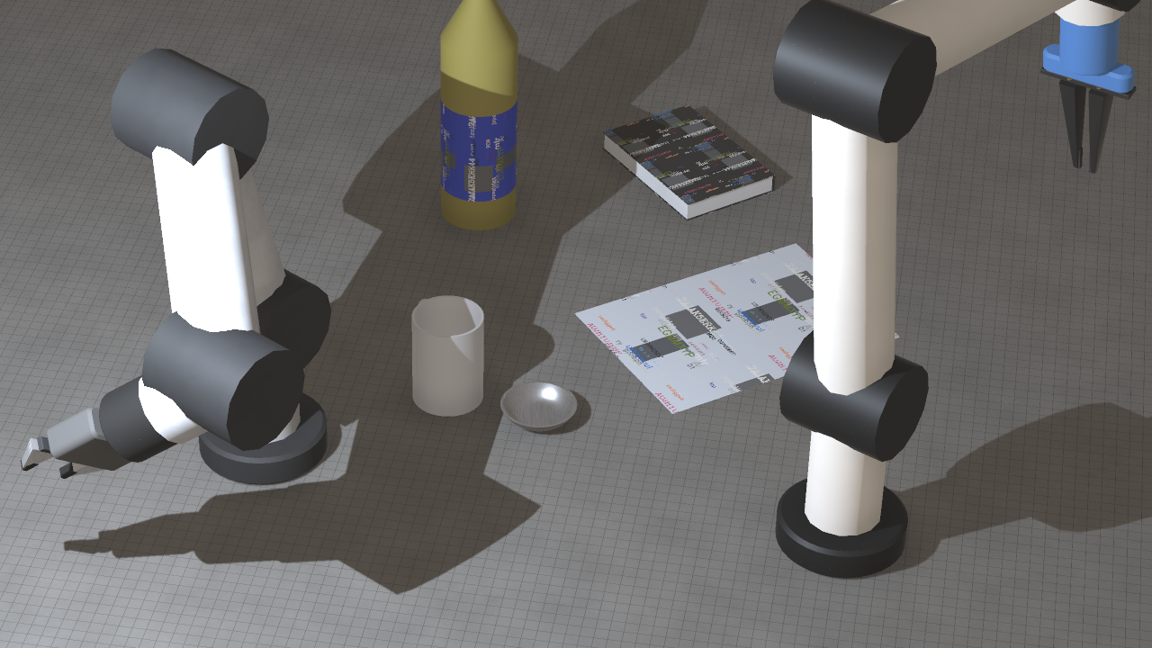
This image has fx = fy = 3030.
Input: Report the depth value at the bowl located at column 538, row 405. Answer in a sentence.
Output: I'd estimate 325 centimetres.
Input: Is the book located at column 688, row 162 nearer the camera than the surface at column 915, row 373, or is it the reverse? Answer in a sentence.
Output: The nearer one is the surface at column 915, row 373.
Input: How far does the bowl located at column 538, row 405 sit from the mug located at column 447, row 355? Tell me briefly.
Output: ~12 centimetres
